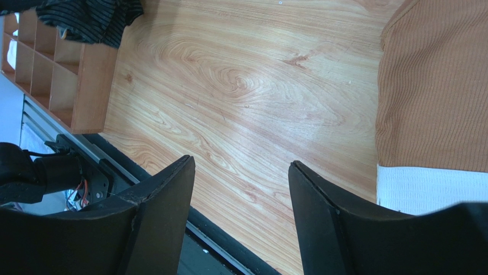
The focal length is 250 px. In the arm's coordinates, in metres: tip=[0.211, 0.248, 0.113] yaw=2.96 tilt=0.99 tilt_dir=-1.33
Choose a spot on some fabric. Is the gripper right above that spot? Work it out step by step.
Fabric: pixel (90, 21)
Going straight down, the gripper lands at: (297, 152)
Gap right in the image ≈ -0.200 m
Gap up in the image ≈ 0.142 m
Image right, in the arm's axes = (cos(yaw), sin(yaw)) = (cos(2.96), sin(2.96)) = (-0.984, 0.181)
Image up, in the arm's axes = (-sin(yaw), cos(yaw)) = (-0.181, -0.984)
Move = gap right × image right + gap up × image up = -0.200 × (-0.984, 0.181) + 0.142 × (-0.181, -0.984) = (0.171, -0.176) m
New position = tip + move = (0.211, 0.248) + (0.171, -0.176) = (0.382, 0.072) m
Distance to move = √(0.171² + (-0.176)²) = 0.245 m
Lined up (within 0.02 m)? 0.245 ≥ 0.02, so no
